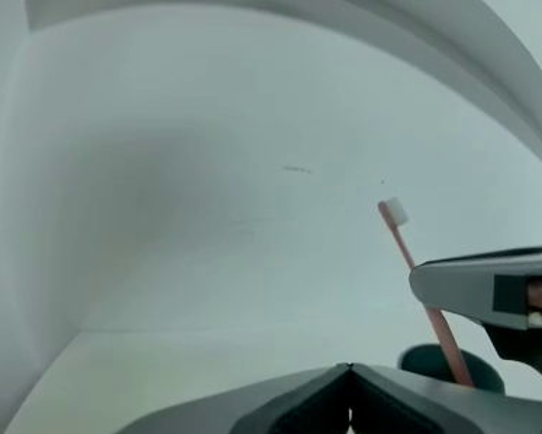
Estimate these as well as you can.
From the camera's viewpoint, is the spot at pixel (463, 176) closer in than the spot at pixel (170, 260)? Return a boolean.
False
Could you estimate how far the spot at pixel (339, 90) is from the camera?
36.1 cm.
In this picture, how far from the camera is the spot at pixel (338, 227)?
39.2 cm.
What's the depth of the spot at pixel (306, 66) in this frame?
34.9 cm.
